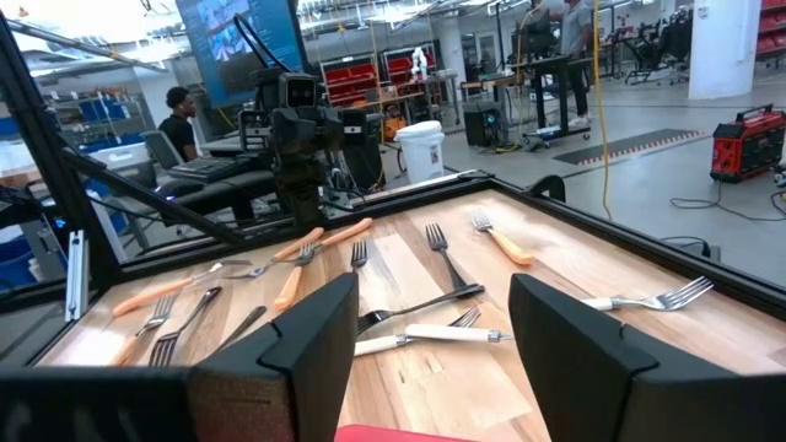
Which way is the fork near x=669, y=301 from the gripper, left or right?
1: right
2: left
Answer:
1
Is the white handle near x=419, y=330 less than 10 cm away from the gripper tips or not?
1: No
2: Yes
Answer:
1
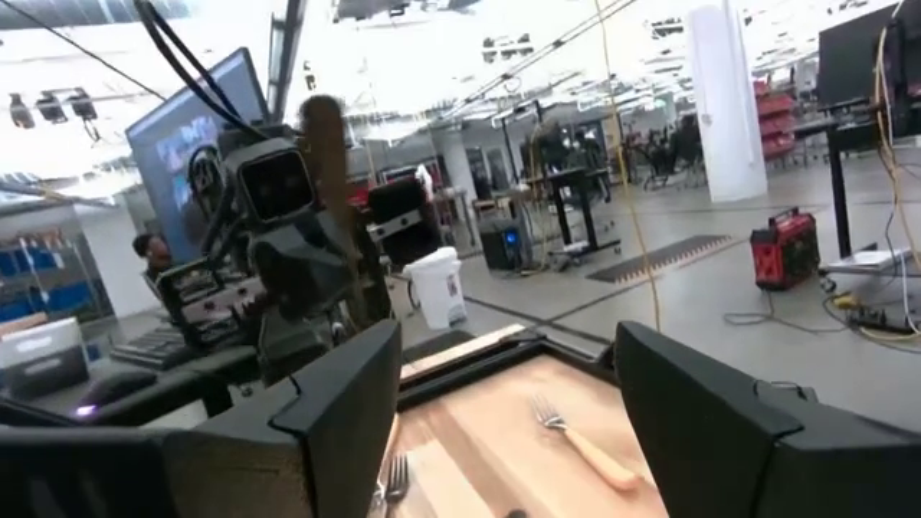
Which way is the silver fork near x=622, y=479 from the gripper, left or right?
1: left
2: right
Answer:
2
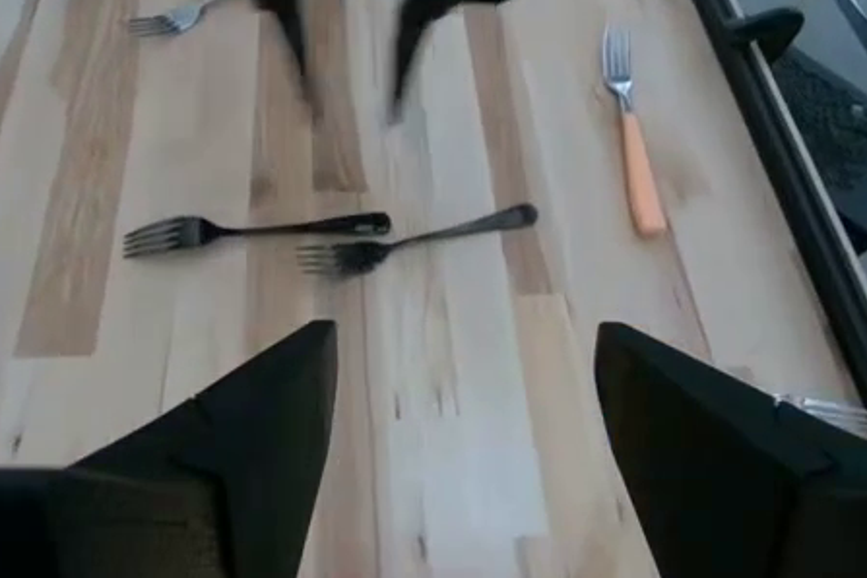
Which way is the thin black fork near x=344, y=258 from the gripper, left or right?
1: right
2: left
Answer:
2
